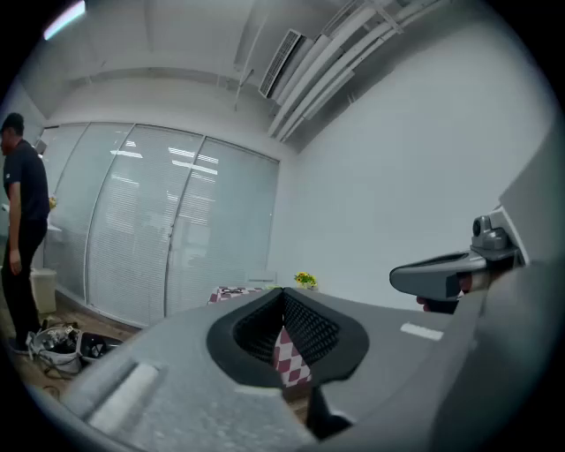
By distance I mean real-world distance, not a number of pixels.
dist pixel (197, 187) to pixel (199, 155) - 0.43 metres.
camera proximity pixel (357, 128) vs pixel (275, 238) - Pixel (357, 128).
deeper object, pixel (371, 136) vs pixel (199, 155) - Pixel (199, 155).
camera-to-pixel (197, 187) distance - 1.32 metres.
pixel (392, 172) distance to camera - 0.69 metres.
